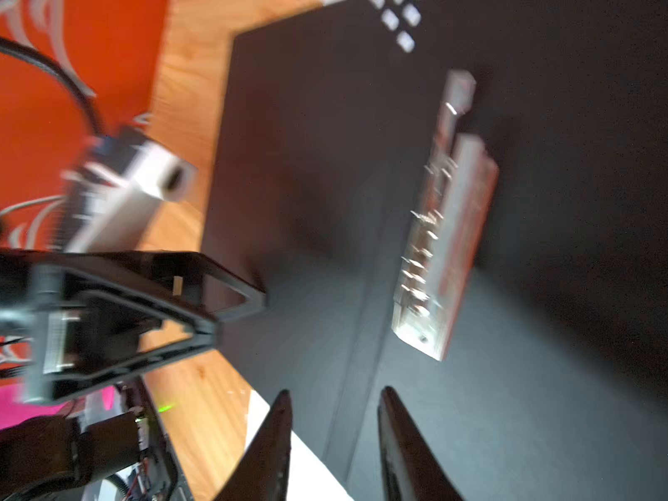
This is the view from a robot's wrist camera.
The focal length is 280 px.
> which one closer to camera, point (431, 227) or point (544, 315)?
Point (544, 315).
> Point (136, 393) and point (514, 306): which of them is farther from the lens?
Point (136, 393).
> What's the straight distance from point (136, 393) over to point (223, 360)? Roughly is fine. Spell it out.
Twenty-four centimetres.
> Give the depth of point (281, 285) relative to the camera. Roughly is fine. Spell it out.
Twenty-four centimetres.
